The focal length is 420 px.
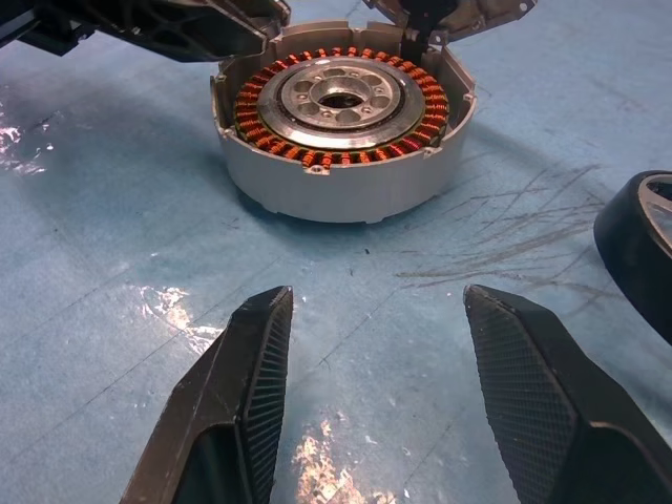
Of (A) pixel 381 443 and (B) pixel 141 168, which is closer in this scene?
(A) pixel 381 443

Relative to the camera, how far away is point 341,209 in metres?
0.133

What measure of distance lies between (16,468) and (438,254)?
135 millimetres

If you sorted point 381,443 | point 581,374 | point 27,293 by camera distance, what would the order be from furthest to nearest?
1. point 27,293
2. point 381,443
3. point 581,374

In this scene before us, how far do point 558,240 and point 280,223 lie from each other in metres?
0.100

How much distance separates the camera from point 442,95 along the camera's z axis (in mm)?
155

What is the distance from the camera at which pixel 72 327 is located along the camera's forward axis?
5.02 inches

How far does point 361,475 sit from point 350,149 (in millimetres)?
95

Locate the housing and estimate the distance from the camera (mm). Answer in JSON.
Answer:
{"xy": [336, 184], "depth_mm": 125}

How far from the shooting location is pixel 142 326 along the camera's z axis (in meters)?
0.128

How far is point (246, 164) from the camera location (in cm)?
13.1

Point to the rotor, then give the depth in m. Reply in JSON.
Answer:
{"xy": [635, 247], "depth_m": 0.105}

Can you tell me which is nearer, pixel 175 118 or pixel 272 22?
pixel 272 22

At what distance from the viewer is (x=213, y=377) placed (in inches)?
2.69

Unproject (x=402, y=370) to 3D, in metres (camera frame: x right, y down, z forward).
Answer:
(0.021, 0.034, 0.120)

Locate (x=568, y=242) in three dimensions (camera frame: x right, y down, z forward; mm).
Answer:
(85, -3, 148)

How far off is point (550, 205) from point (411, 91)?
0.226 feet

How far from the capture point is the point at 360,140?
0.137m

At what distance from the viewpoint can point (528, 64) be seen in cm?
21.8
